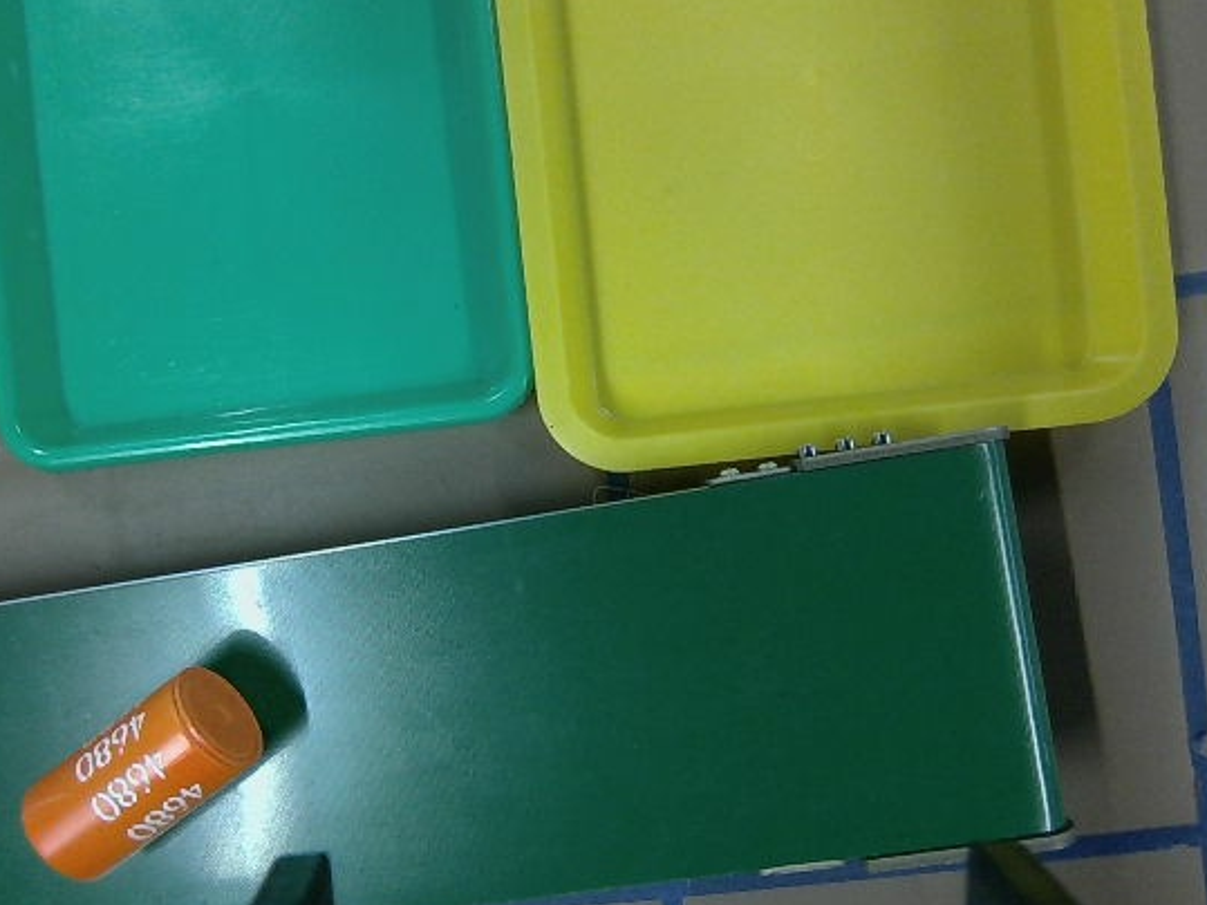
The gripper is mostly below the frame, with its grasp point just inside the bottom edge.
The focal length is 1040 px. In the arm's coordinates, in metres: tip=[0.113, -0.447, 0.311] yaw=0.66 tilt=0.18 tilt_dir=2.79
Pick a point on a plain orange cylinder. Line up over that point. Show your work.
Plain orange cylinder: at (191, 738)
Spot straight below the gripper: (663, 673)
Gap right in the image: about -0.179 m
Gap up in the image: about -0.020 m
Image right, in the arm's axes = (cos(yaw), sin(yaw)) = (cos(0.66), sin(0.66)) = (0.790, 0.613)
Image up, in the arm's axes = (-sin(yaw), cos(yaw)) = (-0.613, 0.790)
Move = gap right * image right + gap up * image up = -0.179 * (0.790, 0.613) + (-0.020) * (-0.613, 0.790) = (-0.129, -0.126) m
Target = tip + move = (0.113, -0.447) + (-0.129, -0.126) = (-0.016, -0.573) m
Length of the move = sqrt((-0.129)^2 + (-0.126)^2) = 0.180 m
Already lined up (within 0.02 m)? 0.180 >= 0.02, so no
